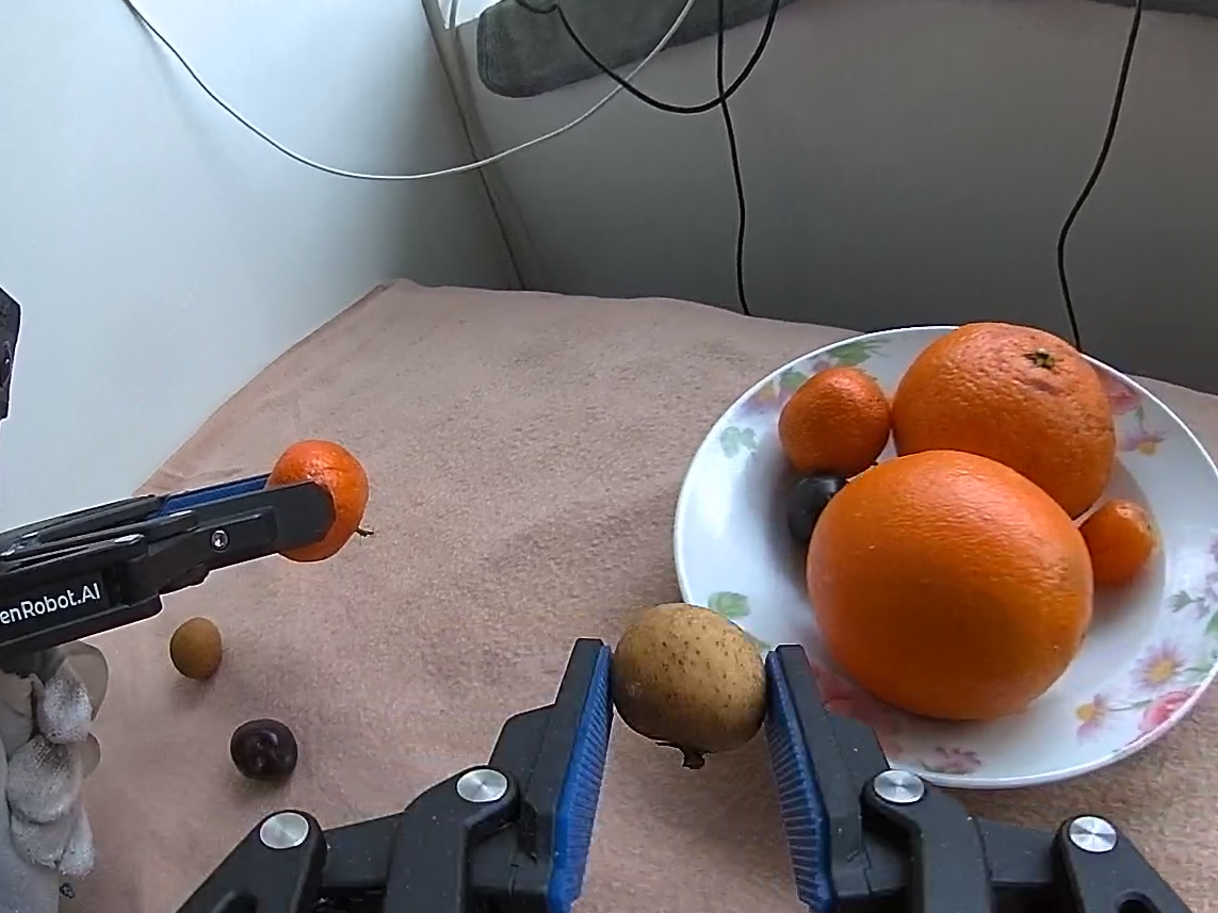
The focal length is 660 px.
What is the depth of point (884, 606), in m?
0.139
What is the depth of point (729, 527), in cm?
20.6
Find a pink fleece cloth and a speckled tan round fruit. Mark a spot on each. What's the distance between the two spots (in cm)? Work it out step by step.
Pink fleece cloth: at (518, 419), depth ≈ 31.0 cm
Speckled tan round fruit: at (691, 693), depth ≈ 10.8 cm
Gap across the image ≈ 10.7 cm
Depth gap = 31.0 − 10.8 = 20.2 cm
Total distance = √(gap across the image² + depth gap²) = √(10.7² + 20.2²) = 22.9 cm
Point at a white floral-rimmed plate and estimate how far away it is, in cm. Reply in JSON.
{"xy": [1199, 569], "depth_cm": 15.0}
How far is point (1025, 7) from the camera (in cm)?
25.1
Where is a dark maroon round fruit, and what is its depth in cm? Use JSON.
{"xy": [263, 748], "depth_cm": 18.2}
